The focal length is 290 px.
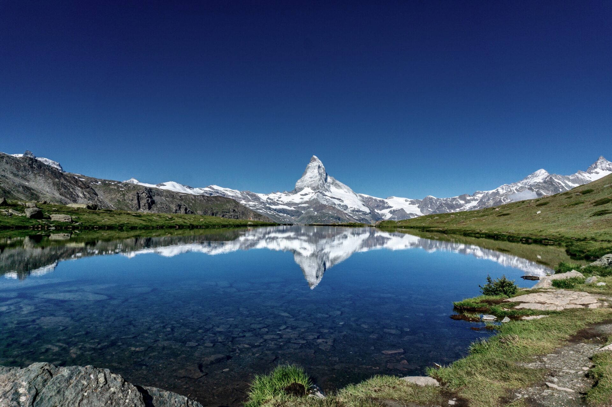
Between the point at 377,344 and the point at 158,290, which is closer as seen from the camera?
the point at 377,344

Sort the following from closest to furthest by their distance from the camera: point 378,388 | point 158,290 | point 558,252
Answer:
1. point 378,388
2. point 158,290
3. point 558,252

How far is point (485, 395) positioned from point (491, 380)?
1428 millimetres

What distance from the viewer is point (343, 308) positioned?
24828mm

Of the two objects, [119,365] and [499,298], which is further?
[499,298]

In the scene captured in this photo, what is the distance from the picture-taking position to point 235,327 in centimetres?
1981

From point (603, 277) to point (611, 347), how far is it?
23851mm

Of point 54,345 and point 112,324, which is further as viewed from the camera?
point 112,324

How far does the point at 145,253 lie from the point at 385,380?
55.5 metres

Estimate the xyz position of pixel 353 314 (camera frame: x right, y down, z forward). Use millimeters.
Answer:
(3805, 8869, 23078)

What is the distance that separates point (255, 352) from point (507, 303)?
20.9 metres

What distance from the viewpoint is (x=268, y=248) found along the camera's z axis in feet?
247

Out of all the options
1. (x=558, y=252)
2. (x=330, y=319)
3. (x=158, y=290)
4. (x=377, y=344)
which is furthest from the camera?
(x=558, y=252)

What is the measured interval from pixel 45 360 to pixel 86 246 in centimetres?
5746

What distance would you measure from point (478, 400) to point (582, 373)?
184 inches

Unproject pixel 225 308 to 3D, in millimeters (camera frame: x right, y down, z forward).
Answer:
(-6639, 8724, 23938)

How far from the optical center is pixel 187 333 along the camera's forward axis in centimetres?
1834

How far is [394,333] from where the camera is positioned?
1920 cm

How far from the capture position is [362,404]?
952cm

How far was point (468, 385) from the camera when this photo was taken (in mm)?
10930

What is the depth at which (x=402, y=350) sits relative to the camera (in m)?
16.6

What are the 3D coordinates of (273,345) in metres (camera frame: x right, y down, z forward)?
(-1.89, 8.36, 17.06)

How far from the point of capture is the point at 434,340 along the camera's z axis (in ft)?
58.9
